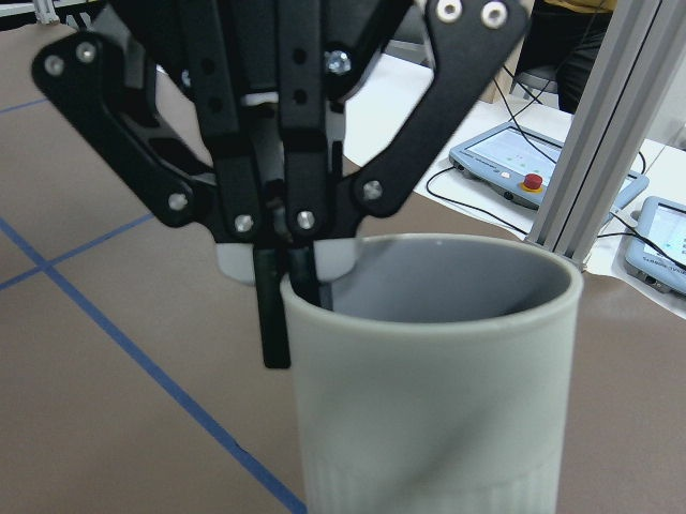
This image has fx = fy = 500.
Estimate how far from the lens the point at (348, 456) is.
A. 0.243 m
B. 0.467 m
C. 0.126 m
C.

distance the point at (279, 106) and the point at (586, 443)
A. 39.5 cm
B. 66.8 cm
A.

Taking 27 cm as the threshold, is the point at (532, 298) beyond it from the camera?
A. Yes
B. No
B.

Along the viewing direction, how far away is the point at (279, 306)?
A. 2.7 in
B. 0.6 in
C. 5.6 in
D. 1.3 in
C.

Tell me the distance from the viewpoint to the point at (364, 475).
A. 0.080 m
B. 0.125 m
B.

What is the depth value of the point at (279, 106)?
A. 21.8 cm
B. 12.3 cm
B.

